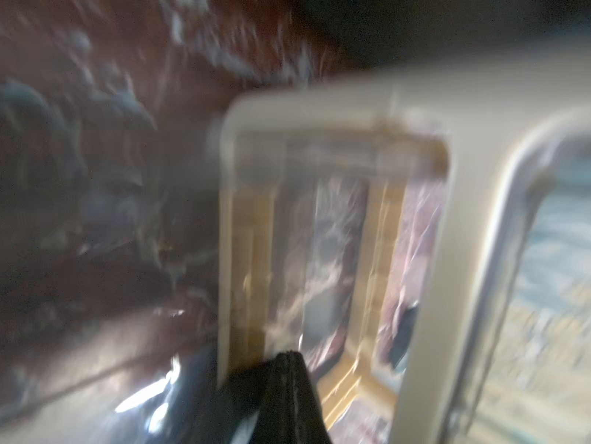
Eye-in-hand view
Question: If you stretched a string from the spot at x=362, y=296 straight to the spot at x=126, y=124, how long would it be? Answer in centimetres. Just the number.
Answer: 19.7

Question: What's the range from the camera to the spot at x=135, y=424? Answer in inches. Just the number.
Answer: 3.8

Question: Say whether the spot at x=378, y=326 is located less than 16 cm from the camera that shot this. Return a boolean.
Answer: False

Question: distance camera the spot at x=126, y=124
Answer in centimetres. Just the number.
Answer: 7.3

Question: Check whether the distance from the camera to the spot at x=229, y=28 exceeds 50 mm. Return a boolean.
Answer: True

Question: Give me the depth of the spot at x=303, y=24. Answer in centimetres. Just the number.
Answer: 11.3

